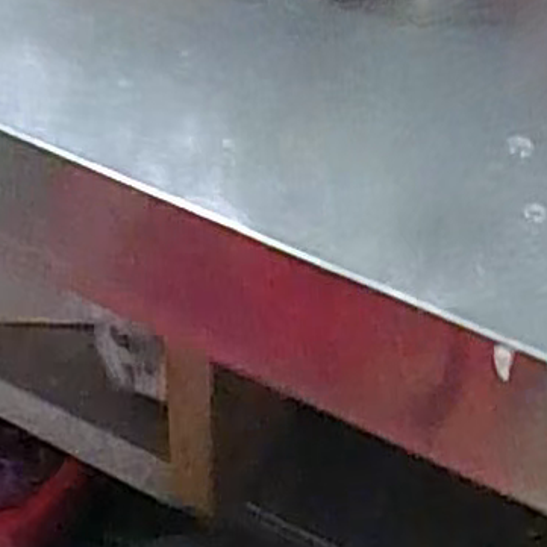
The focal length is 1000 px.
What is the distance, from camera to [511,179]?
1.198 ft

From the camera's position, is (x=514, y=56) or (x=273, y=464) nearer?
(x=514, y=56)

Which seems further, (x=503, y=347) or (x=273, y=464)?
(x=273, y=464)

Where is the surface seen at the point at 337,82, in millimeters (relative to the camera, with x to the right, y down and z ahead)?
(25, -76, 396)

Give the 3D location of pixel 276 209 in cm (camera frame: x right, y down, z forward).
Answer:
(0.1, -2.1, 33.2)

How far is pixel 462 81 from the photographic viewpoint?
1.334ft

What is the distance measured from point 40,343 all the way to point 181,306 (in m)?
0.368

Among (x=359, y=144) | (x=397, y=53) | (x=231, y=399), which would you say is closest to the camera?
(x=359, y=144)

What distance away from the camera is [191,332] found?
0.383 metres

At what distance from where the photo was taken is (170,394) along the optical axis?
60.9 centimetres

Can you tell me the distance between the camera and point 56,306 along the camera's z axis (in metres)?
0.692

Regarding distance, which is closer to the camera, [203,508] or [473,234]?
[473,234]

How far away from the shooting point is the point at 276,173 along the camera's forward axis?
13.71 inches

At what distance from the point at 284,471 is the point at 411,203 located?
0.298 m

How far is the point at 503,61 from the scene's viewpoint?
0.420 metres

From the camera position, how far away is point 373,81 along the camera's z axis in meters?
0.396

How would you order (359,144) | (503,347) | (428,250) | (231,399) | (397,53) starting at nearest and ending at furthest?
1. (503,347)
2. (428,250)
3. (359,144)
4. (397,53)
5. (231,399)

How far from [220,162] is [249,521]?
1.081 feet

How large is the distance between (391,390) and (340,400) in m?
0.025

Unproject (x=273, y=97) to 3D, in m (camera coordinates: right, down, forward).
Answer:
(0.000, -0.068, 0.385)

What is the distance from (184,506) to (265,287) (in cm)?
33.7

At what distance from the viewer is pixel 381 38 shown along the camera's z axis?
0.428 meters

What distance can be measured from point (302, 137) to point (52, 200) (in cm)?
9.4
